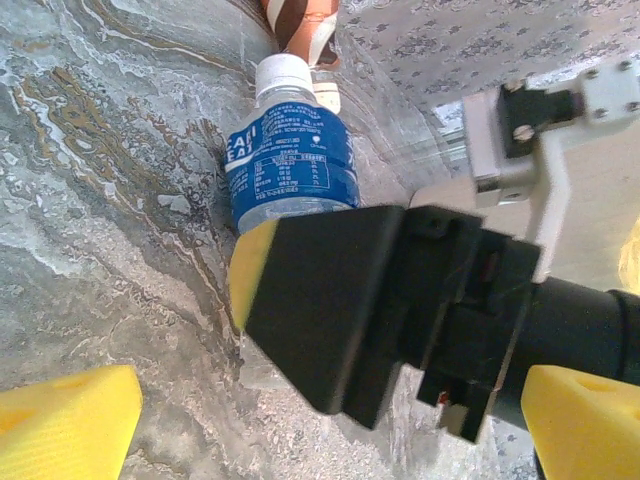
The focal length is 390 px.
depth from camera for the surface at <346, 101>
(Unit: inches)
around 13.6 in

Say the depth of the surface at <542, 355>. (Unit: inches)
around 3.6 in

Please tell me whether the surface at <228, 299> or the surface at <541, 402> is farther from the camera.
the surface at <228, 299>

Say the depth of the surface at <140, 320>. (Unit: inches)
around 5.8 in

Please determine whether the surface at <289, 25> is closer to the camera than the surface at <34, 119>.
no

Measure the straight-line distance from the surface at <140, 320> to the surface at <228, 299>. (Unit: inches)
around 1.8 in

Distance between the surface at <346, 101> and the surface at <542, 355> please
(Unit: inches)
around 11.6 in

